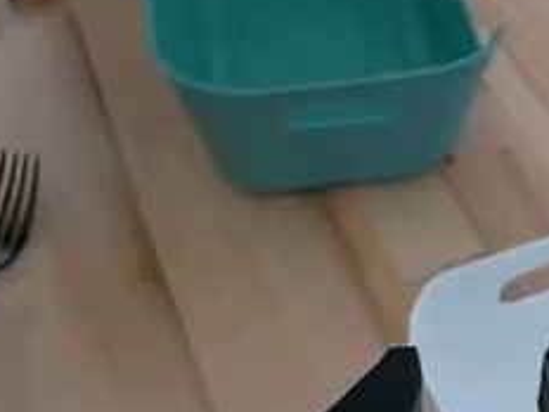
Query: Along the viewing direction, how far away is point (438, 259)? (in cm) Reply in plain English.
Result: The distance from the camera to point (438, 259) is 33.6 centimeters.
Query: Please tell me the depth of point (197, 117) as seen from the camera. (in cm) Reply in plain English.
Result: From the viewpoint of this photo, point (197, 117) is 32.6 centimeters away.
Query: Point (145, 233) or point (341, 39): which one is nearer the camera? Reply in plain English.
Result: In the comparison between point (145, 233) and point (341, 39), the closer to the camera is point (145, 233).
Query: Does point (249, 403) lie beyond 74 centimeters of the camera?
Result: no
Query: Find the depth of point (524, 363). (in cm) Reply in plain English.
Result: The z-distance from the camera to point (524, 363) is 29.3 centimeters.
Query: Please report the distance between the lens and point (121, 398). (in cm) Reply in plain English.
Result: From the viewpoint of this photo, point (121, 398) is 31.3 centimeters away.
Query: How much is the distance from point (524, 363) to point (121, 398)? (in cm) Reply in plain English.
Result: Taking depth into account, point (524, 363) and point (121, 398) are 15.9 centimeters apart.
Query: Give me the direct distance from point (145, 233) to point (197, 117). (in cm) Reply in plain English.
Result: The real-world distance between point (145, 233) and point (197, 117) is approximately 6.6 centimeters.
